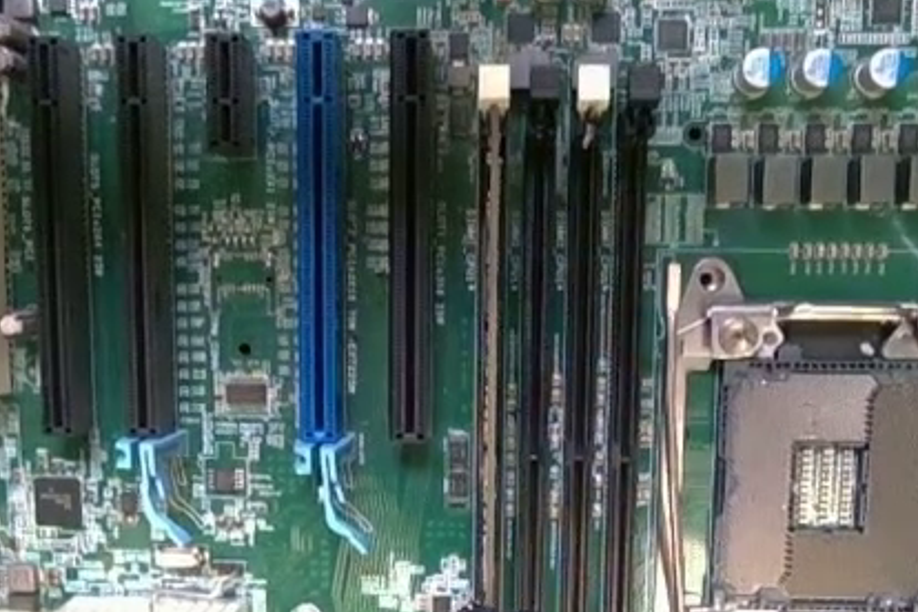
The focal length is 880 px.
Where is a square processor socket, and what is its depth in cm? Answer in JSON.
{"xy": [828, 473], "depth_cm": 19.9}
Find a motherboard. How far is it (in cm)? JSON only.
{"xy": [369, 247], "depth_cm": 20.0}
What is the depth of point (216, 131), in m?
0.191
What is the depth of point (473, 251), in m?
0.199
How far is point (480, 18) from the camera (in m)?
0.194
